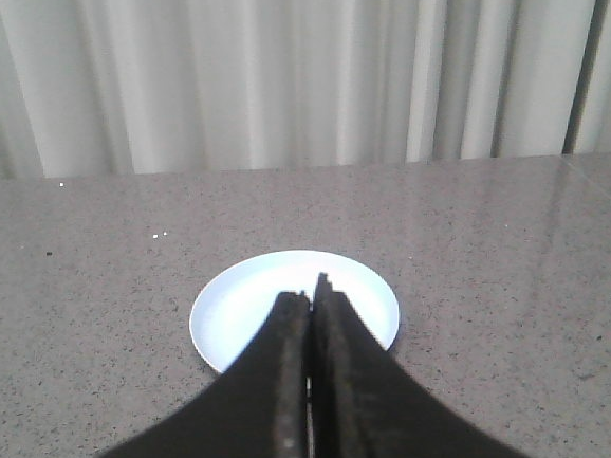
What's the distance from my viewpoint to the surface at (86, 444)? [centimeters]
38.0 cm.
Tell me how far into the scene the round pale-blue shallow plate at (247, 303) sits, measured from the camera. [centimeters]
50.4 cm.
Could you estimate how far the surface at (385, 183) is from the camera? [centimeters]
72.3 cm.
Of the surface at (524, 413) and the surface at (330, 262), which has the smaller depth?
The surface at (524, 413).
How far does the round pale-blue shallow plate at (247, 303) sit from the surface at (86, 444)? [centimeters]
17.9 cm.
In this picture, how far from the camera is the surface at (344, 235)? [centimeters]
60.9 cm.
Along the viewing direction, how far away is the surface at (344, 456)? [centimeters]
7.1 cm.
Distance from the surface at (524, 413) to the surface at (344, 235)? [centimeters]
28.1 cm.
